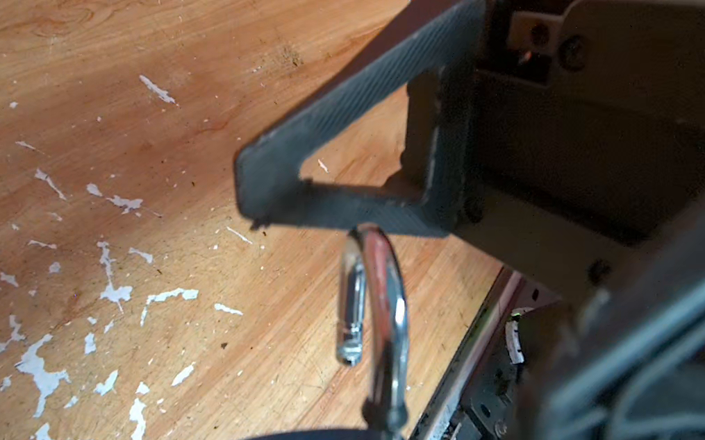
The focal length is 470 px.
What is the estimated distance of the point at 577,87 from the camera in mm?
119

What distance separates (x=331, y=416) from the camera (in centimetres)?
30.4

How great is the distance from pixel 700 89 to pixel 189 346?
253 mm

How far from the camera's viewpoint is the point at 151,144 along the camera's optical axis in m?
0.31

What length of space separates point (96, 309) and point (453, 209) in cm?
20.4

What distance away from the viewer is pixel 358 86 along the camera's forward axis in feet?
0.36

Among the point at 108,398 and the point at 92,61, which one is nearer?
the point at 108,398

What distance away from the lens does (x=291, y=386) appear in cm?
29.6

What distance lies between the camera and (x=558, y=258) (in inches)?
5.17

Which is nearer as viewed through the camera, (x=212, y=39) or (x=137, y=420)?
(x=137, y=420)

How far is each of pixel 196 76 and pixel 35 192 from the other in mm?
148

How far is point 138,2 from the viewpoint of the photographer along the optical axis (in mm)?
350

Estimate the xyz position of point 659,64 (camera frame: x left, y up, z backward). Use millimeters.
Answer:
(-63, 30, -105)

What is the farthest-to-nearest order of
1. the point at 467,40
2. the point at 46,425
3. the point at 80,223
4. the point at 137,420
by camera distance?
the point at 80,223 → the point at 137,420 → the point at 46,425 → the point at 467,40

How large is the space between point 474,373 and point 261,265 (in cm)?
19.9

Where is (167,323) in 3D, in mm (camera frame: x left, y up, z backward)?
(110, -57, -266)

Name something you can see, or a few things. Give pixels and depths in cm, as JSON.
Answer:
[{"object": "shackle", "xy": [390, 320], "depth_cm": 8.0}]

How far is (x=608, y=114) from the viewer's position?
0.395ft
